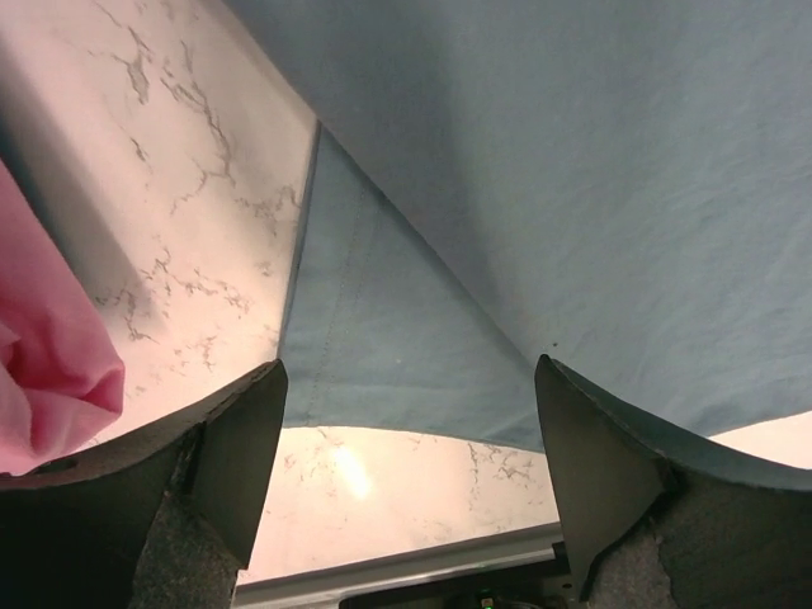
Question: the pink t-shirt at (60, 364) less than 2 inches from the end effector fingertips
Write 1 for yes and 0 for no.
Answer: 0

